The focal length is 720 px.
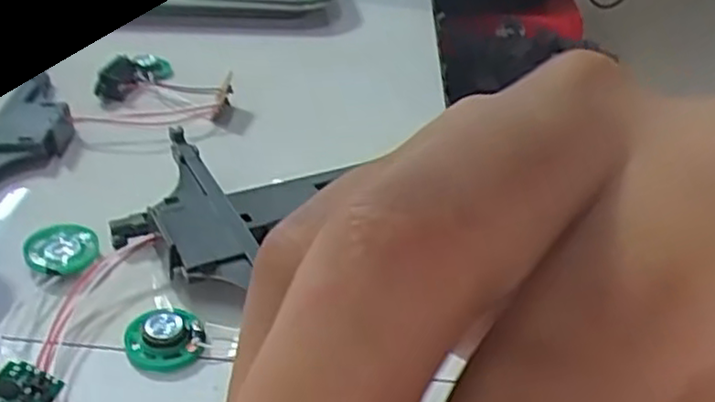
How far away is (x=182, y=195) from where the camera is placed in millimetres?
306

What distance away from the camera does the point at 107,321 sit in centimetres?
26.5

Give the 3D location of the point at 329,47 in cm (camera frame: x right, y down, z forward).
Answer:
(-2.1, -11.7, 55.2)

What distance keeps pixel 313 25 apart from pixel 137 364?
1.141 feet

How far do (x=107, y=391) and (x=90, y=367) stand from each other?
1.3 centimetres

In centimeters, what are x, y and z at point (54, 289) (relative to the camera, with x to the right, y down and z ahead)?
(-11.6, 3.4, 27.8)

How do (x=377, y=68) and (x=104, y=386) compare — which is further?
(x=377, y=68)

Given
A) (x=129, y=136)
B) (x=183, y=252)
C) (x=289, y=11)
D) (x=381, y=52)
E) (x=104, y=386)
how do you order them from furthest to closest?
1. (x=381, y=52)
2. (x=289, y=11)
3. (x=129, y=136)
4. (x=183, y=252)
5. (x=104, y=386)

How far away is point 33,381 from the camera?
224mm

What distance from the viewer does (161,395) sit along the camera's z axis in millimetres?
241

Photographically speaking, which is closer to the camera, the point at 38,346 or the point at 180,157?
the point at 38,346

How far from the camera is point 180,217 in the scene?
0.293 m

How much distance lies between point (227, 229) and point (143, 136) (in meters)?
0.101

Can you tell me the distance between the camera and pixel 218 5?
505 mm

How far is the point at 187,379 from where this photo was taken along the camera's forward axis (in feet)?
0.807

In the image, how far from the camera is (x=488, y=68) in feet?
3.312

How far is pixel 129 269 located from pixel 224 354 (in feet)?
0.208

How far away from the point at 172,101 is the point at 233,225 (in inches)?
5.85

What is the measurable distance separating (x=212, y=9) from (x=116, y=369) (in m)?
0.326

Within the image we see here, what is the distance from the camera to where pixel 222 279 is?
0.274 m

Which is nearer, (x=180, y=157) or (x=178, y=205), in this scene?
(x=178, y=205)

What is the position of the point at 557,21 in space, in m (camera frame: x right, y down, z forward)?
(0.438, -0.394, 1.587)

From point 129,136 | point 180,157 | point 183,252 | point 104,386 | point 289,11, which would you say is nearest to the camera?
point 104,386
